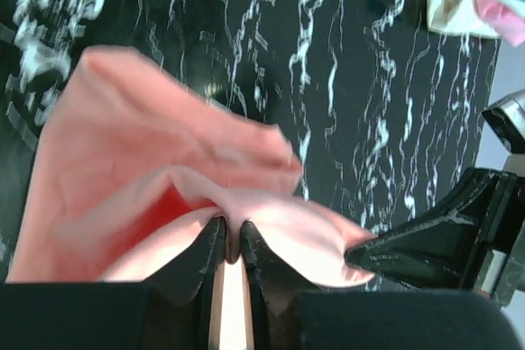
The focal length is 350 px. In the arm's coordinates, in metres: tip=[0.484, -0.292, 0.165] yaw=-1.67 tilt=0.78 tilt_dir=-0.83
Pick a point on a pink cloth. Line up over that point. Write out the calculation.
Pink cloth: at (139, 161)
Going straight down, the gripper lands at: (233, 224)
Offset right in the image ≈ 0.002 m
Offset up in the image ≈ -0.003 m
Image right, in the arm's axes = (cos(yaw), sin(yaw)) = (cos(-1.67), sin(-1.67)) = (-0.099, -0.995)
Image up, in the arm's axes = (-sin(yaw), cos(yaw)) = (0.995, -0.099)
Move = offset right · image right + offset up · image up = 0.002 · (-0.099, -0.995) + (-0.003) · (0.995, -0.099) = (-0.003, -0.002) m
Goal = tip + move = (0.484, -0.292) + (-0.003, -0.002) = (0.481, -0.294) m
Distance to move = √((-0.003)² + (-0.002)²) = 0.004 m
Lined up to begin with (within 0.02 m)? 0.004 < 0.02, so yes
